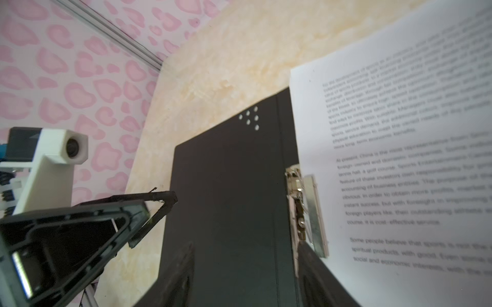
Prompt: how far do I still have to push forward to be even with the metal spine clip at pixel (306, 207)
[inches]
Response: 2.7 inches

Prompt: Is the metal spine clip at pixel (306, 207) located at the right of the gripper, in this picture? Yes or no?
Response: yes

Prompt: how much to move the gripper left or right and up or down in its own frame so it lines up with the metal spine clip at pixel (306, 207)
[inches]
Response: 2.5 inches right / 1.4 inches down

